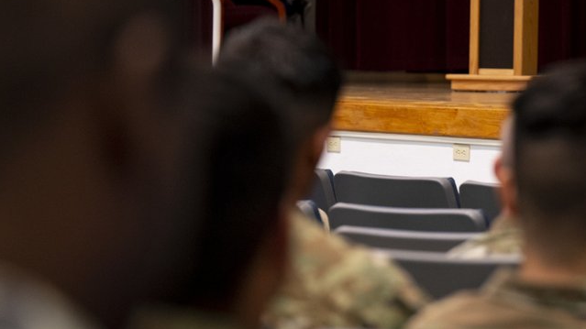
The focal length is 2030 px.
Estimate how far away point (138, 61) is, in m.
2.675
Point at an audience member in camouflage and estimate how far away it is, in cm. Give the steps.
Pixel: (315, 249)
Edges: (272, 18), (348, 325)
Apparent span = sqrt((348 - 272)^2 + (325 - 18)^2) = 316 px
Physical span: about 60.8 cm
Distance = focal length * physical span / apparent span = 2030 * 60.8 / 316 = 390.6 cm
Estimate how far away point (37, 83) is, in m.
2.617
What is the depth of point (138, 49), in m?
2.676
